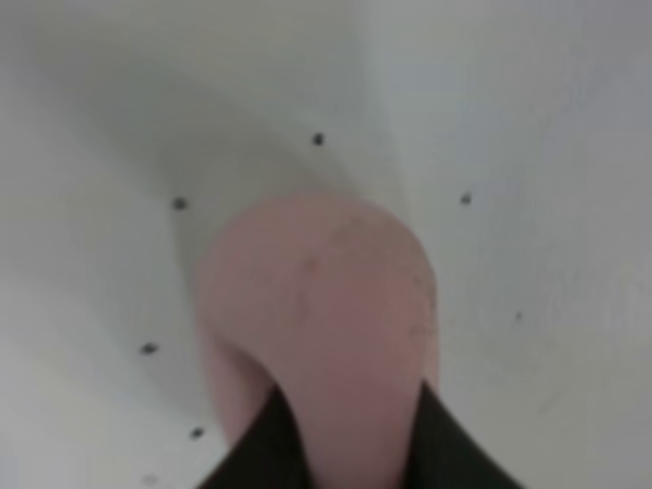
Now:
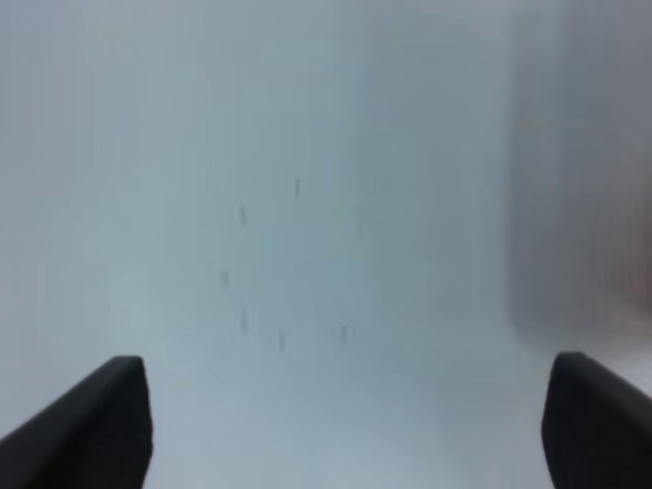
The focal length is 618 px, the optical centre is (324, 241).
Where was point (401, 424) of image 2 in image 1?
out of view
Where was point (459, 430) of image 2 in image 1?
out of view
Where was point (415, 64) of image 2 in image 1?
out of view
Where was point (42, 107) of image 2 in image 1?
out of view
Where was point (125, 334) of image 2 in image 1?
out of view
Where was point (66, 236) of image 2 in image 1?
out of view
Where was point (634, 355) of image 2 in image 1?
out of view
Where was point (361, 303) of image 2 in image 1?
[461, 348]
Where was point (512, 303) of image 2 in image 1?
out of view
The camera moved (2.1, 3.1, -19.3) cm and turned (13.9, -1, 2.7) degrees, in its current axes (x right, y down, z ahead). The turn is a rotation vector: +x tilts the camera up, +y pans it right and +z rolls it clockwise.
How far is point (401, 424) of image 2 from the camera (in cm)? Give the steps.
In image 1: out of view, so can't triangulate
Depth: about 36.0 cm
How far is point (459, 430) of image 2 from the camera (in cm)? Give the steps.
In image 1: out of view, so can't triangulate
Depth: about 36.4 cm
